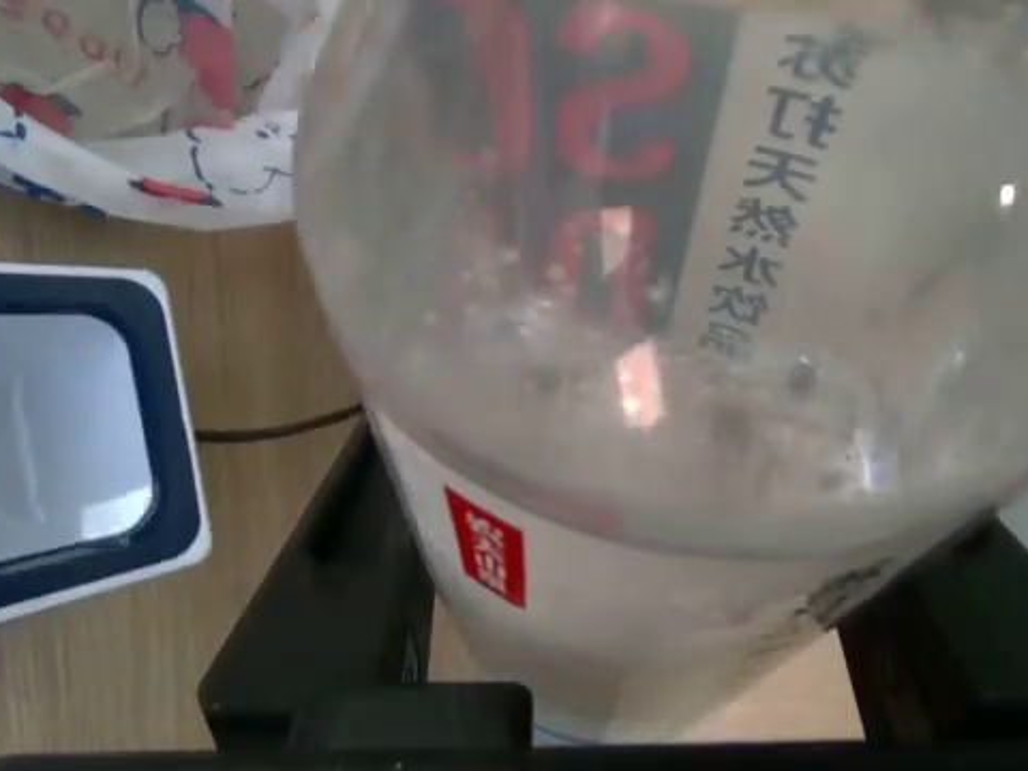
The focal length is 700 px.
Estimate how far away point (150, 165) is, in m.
0.22
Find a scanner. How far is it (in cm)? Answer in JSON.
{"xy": [9, 482], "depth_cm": 16.9}
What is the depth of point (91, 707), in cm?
22.6
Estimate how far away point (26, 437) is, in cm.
17.4
